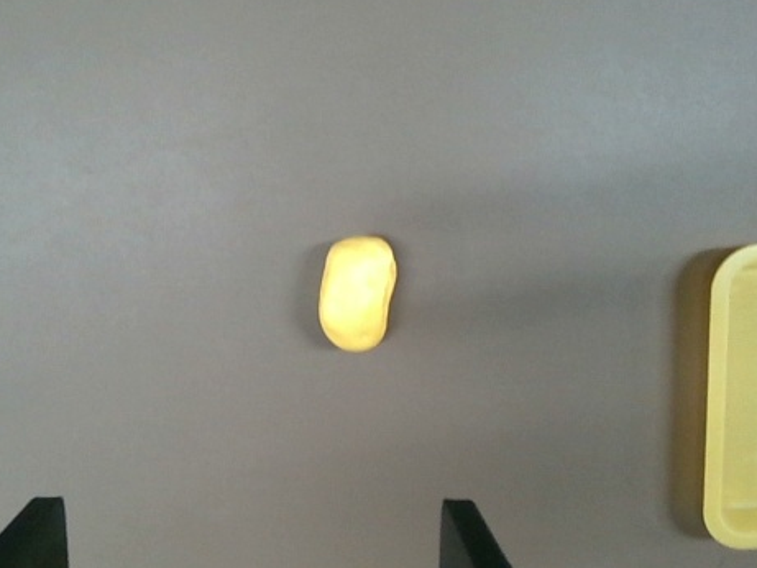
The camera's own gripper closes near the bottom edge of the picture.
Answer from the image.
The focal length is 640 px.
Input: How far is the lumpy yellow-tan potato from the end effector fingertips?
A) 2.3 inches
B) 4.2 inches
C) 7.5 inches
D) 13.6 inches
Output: D) 13.6 inches
